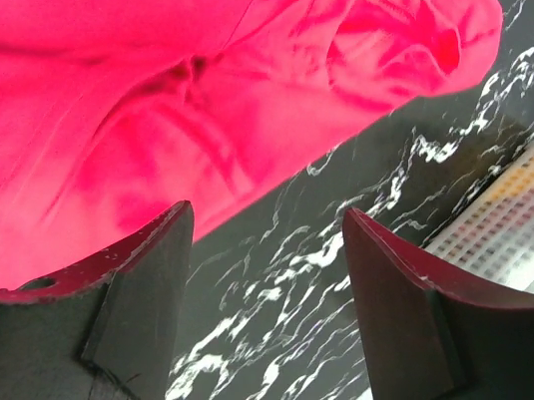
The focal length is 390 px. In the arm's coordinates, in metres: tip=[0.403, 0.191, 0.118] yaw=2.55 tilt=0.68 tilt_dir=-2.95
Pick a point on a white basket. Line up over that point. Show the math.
White basket: at (520, 224)
Where the gripper would land: (193, 149)
Error right in the picture: about 0.299 m
Error up in the picture: about -0.124 m
Picture right, in the arm's axes = (cos(yaw), sin(yaw)) = (cos(2.55), sin(2.55)) = (-0.830, 0.558)
Picture up, in the arm's axes = (-sin(yaw), cos(yaw)) = (-0.558, -0.830)
Move = error right * picture right + error up * picture up = 0.299 * (-0.830, 0.558) + (-0.124) * (-0.558, -0.830) = (-0.179, 0.270) m
New position = tip + move = (0.403, 0.191) + (-0.179, 0.270) = (0.224, 0.461) m
Distance to move = sqrt((-0.179)^2 + 0.270^2) = 0.324 m
Lined up to begin with (within 0.02 m)? 0.324 >= 0.02, so no
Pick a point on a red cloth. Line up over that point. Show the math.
Red cloth: at (141, 66)
Where the gripper would land: (193, 149)
Error right in the picture: about -0.021 m
Error up in the picture: about 0.046 m
Picture right, in the arm's axes = (cos(yaw), sin(yaw)) = (cos(2.55), sin(2.55)) = (-0.830, 0.558)
Picture up, in the arm's axes = (-sin(yaw), cos(yaw)) = (-0.558, -0.830)
Move = error right * picture right + error up * picture up = -0.021 * (-0.830, 0.558) + 0.046 * (-0.558, -0.830) = (-0.008, -0.050) m
New position = tip + move = (0.403, 0.191) + (-0.008, -0.050) = (0.395, 0.141) m
Distance to move = sqrt((-0.008)^2 + (-0.050)^2) = 0.051 m
Lined up to begin with (within 0.02 m)? 0.051 >= 0.02, so no
